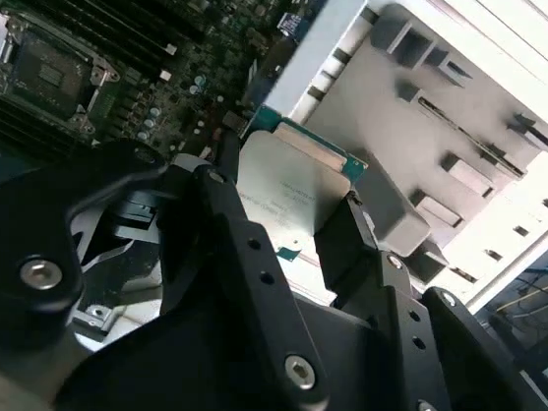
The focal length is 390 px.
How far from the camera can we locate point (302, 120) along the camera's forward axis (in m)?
0.378

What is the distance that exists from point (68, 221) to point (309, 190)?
0.289 feet

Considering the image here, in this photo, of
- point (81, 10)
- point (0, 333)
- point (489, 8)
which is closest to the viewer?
point (0, 333)

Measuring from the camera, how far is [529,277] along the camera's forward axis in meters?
1.529

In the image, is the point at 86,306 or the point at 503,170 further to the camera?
the point at 503,170

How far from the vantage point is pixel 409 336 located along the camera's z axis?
85 millimetres

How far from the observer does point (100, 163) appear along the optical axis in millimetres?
92

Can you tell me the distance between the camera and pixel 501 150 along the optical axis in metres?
0.378

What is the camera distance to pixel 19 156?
36.4cm

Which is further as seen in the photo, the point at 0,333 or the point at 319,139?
the point at 319,139

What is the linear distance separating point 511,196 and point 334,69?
0.242m

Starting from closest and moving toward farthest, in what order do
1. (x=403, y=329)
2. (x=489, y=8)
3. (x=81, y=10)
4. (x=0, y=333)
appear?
1. (x=0, y=333)
2. (x=403, y=329)
3. (x=81, y=10)
4. (x=489, y=8)

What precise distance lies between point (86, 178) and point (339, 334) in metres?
0.065

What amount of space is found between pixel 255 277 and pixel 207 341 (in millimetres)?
15

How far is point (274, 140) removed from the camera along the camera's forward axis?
0.133m

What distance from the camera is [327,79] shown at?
0.361 m

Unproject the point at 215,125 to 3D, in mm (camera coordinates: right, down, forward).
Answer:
(-53, -74, 355)

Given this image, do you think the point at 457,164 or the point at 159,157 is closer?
the point at 159,157

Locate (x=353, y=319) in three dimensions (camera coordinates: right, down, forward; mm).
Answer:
(19, 27, 92)

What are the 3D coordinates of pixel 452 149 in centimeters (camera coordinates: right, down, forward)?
(17.7, -5.6, 39.2)

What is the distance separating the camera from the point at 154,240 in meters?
0.106

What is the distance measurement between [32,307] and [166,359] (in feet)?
0.072

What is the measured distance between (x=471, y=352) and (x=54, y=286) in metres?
0.094
